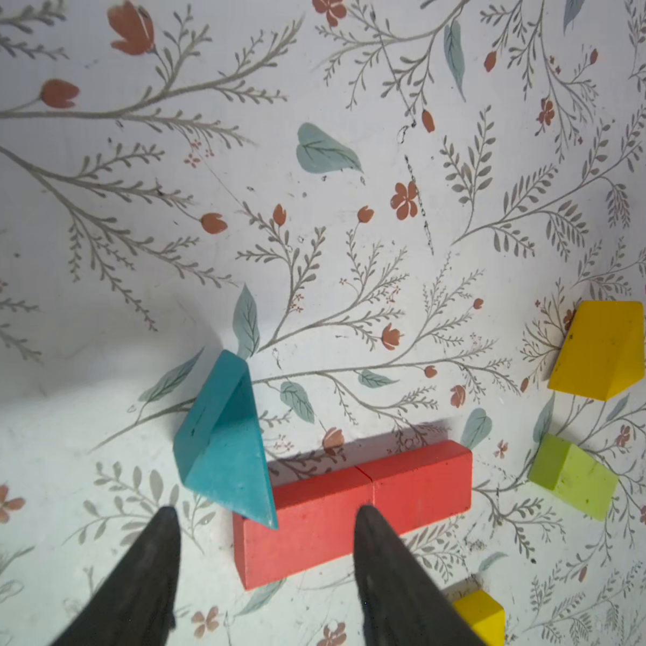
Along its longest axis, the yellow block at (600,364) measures 5.4 centimetres.
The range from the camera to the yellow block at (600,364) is 19.6 centimetres.
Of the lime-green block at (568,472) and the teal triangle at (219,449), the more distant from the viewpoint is the lime-green block.
